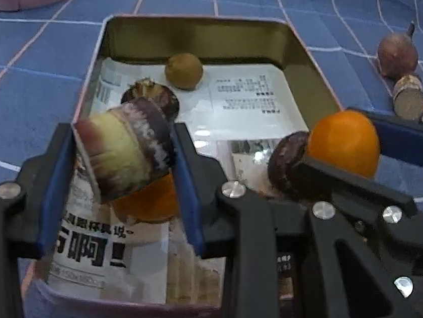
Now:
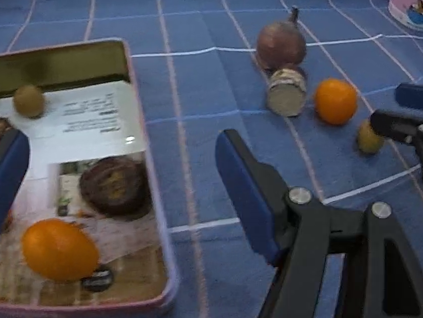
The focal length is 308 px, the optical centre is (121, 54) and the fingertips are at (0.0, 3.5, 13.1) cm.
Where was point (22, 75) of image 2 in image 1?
[164, 43]
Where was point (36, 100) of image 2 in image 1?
[197, 71]
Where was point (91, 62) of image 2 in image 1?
[243, 41]
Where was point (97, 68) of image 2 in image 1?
[248, 48]
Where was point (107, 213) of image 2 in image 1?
[292, 195]
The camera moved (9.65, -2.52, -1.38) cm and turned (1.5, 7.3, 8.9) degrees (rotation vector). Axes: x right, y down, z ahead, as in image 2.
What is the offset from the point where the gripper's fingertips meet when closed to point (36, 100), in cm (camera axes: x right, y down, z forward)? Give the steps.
Same point in image 1: (197, 71)
Lens distortion: small
Corrected for the turn = (197, 71) rotated by (-1.5, -7.3, -8.9) degrees = (159, 70)
Shift in x = 159 - 36 = 123 px
Pixels from centre = 159 - 121 = 38 px
Depth = (focal length · move right - pixels from centre · move ahead) / shift = (308 · 9.65 - 38 · (-1.38)) / 123 = (2972.2 - (-52.44)) / 123 = 3024.64 / 123 = 24.6 cm
Right of the camera ≈ -6.9 cm
Down from the camera ≈ 3.8 cm
Offset = (right, down, depth) - fingertips = (-6.9, 3.8, 24.6) - (0.0, 3.5, 13.1) = (-6.9, 0.3, 11.5) cm
Between the fingers? no
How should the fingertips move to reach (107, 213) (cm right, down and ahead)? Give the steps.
Same point in image 1: (292, 195)
Lens distortion: too large to triangulate
Estimated depth ≈ 15.7 cm
Right of the camera ≈ -0.7 cm
Down from the camera ≈ 8.9 cm
Offset = (right, down, depth) - fingertips = (-0.7, 8.9, 15.7) - (0.0, 3.5, 13.1) = (-0.7, 5.4, 2.6) cm
Between the fingers? no
